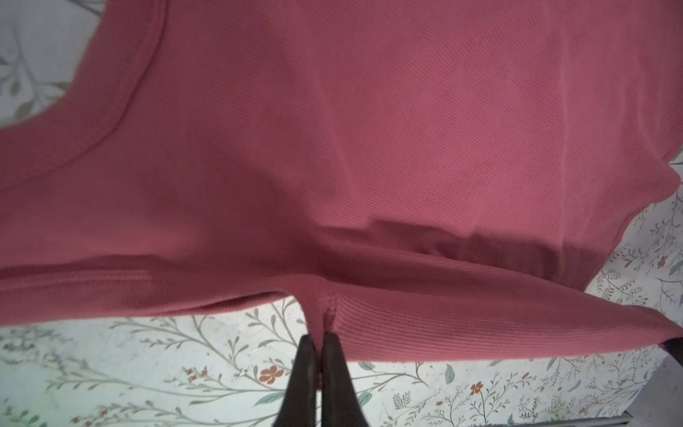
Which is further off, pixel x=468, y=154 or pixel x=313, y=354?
pixel x=468, y=154
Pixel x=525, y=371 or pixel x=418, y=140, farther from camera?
pixel x=525, y=371
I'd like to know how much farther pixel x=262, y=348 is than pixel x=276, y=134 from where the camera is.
1.7 inches
